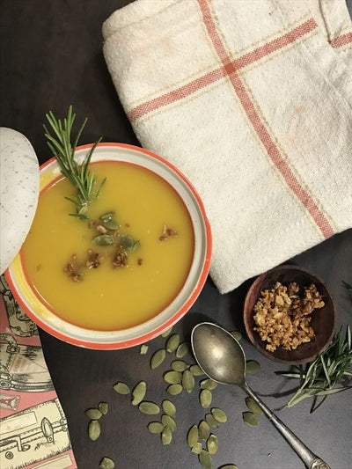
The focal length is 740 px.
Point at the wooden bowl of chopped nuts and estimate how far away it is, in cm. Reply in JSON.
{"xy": [289, 315], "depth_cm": 49.7}
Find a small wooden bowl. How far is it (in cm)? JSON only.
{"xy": [317, 317], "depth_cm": 49.3}
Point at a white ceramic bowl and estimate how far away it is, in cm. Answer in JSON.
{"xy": [168, 311], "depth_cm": 45.8}
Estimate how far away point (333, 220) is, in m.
0.48
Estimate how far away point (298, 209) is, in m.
0.48
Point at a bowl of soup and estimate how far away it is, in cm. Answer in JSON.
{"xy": [113, 251], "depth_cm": 46.3}
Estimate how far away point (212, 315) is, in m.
0.50
